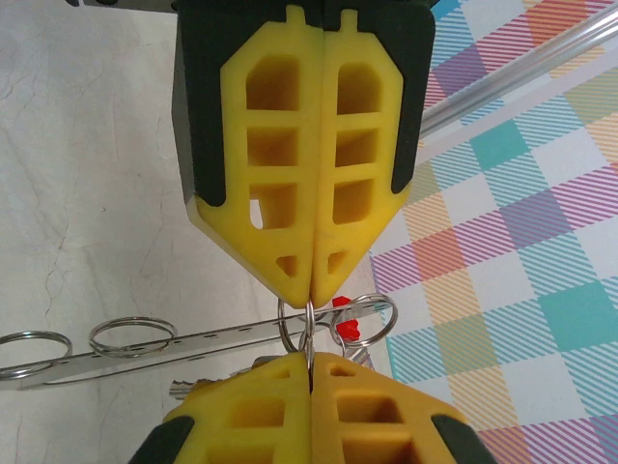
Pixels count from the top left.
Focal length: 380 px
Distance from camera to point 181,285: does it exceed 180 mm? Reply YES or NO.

YES

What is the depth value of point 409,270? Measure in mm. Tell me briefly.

The depth of point 409,270 is 759 mm.

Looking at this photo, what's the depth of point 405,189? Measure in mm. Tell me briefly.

Measured from the camera, point 405,189 is 91 mm away.

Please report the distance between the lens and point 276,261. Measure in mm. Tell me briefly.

The picture puts point 276,261 at a depth of 85 mm.

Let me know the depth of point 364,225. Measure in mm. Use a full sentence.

Seen from the camera, point 364,225 lies at a depth of 90 mm.

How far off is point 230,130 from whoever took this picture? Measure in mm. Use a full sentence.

As far as I can tell, point 230,130 is 71 mm from the camera.

